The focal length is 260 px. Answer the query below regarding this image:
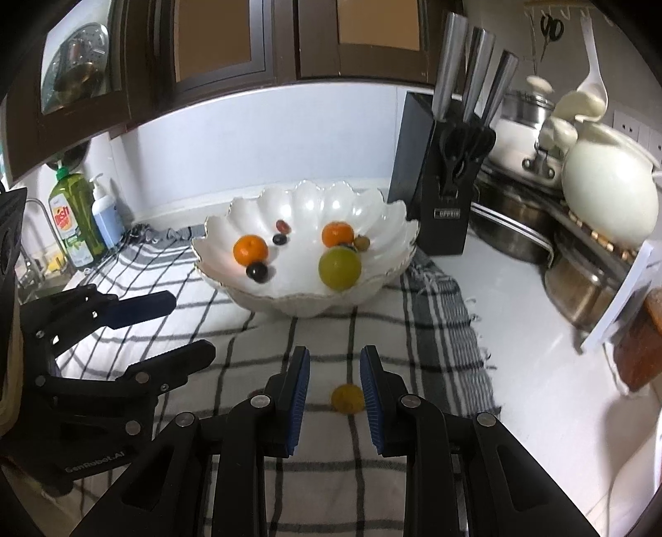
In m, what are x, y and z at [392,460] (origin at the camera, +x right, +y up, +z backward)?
(0.043, -0.133, -0.156)

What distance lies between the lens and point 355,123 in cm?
38.6

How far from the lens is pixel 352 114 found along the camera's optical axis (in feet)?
1.226

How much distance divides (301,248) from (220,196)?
0.747ft

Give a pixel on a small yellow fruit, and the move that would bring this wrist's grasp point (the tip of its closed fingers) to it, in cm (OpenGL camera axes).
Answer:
(348, 397), offset (0.9, -5.1, -5.4)

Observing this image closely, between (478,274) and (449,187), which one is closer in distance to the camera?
(449,187)

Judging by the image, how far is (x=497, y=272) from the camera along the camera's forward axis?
0.327 meters

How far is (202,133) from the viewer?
358mm

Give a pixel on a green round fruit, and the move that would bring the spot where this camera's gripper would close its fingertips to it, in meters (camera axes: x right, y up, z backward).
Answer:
(339, 267), offset (0.004, 0.055, -0.138)

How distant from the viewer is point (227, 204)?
1.462ft

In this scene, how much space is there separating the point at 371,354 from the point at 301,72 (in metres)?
0.506

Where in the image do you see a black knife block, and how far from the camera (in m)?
[435,174], 0.284 m

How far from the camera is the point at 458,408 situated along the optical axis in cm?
18.3

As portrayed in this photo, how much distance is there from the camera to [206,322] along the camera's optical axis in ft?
0.883

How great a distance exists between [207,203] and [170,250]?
11.9 centimetres

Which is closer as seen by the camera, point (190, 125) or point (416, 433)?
point (416, 433)

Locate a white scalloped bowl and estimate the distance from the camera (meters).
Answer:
[372, 215], 0.368 meters

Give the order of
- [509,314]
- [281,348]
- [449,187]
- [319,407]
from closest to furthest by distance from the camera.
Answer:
[319,407] → [281,348] → [509,314] → [449,187]

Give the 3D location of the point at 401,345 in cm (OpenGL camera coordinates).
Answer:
(6.5, -6.1, -24.0)

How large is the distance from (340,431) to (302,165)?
0.426 meters

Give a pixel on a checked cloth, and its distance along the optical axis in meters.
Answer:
(435, 331), 0.251 meters

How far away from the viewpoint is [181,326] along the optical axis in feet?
0.862
